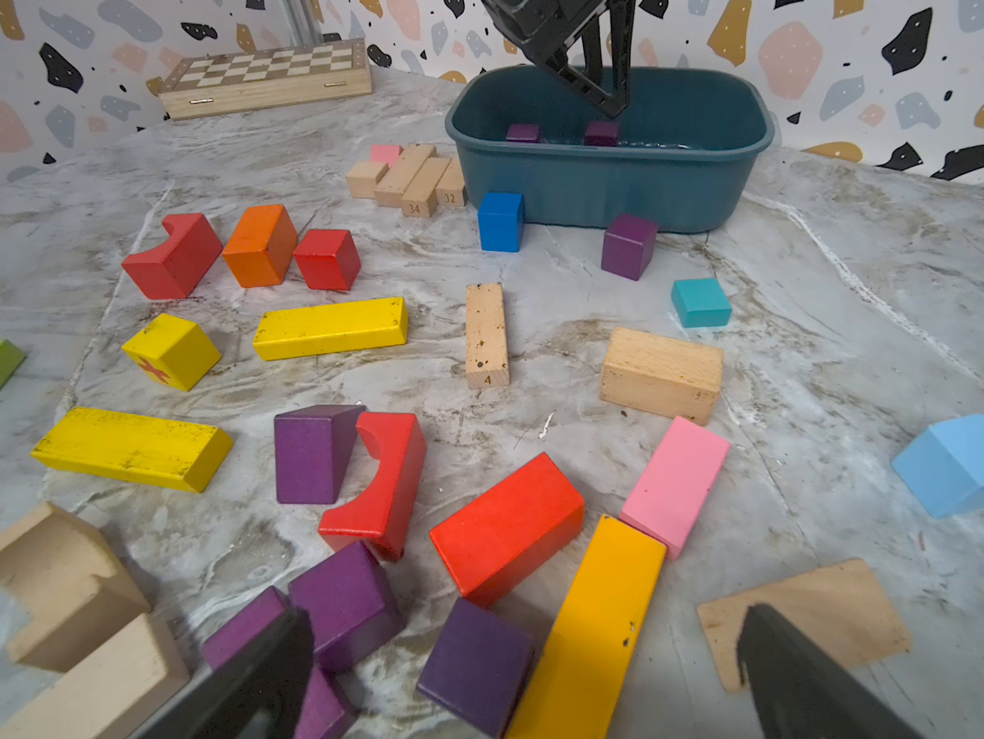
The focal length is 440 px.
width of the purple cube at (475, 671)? 3.2 centimetres
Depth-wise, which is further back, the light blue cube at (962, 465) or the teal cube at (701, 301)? The teal cube
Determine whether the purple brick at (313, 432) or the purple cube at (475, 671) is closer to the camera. The purple cube
